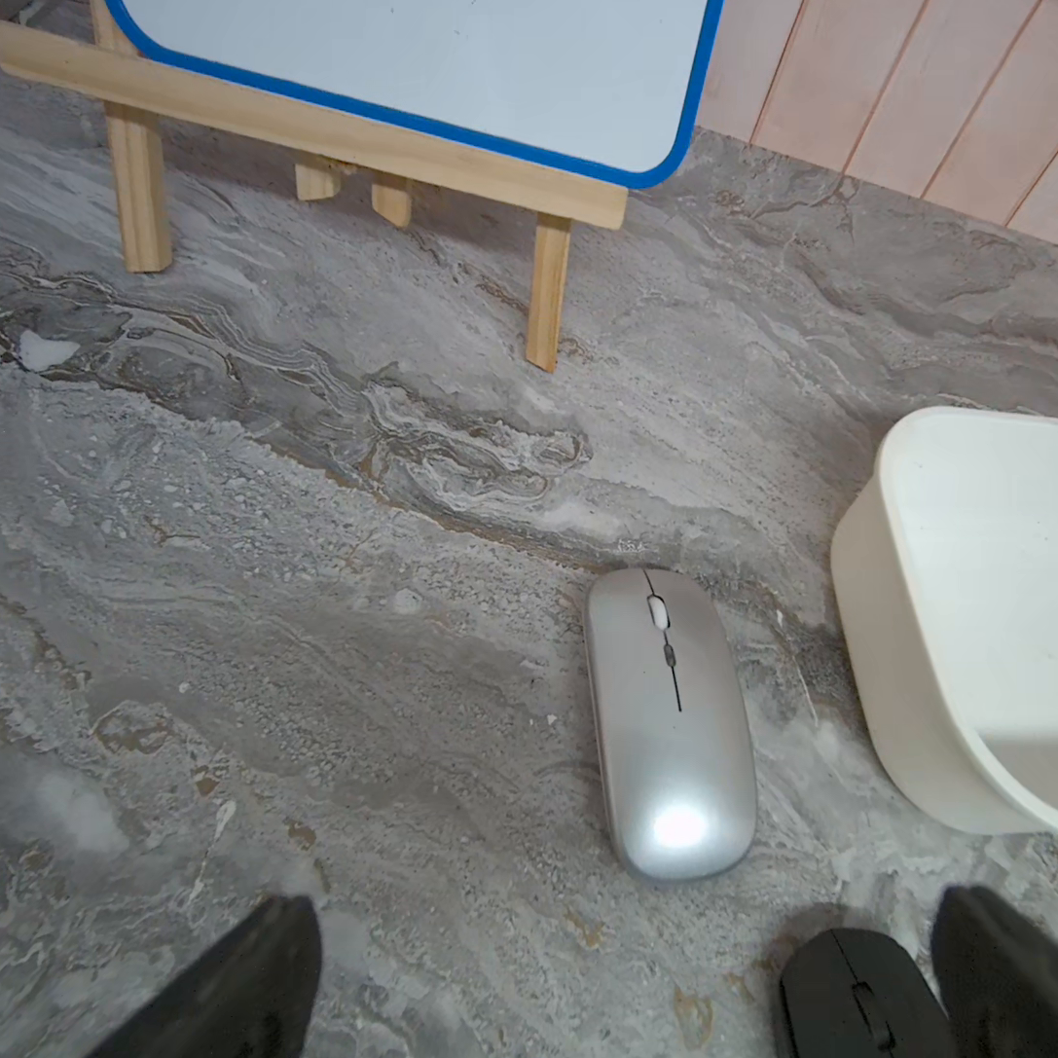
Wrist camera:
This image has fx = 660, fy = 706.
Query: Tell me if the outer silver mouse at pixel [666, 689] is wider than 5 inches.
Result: no
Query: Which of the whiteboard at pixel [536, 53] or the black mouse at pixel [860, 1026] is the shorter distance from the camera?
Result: the black mouse
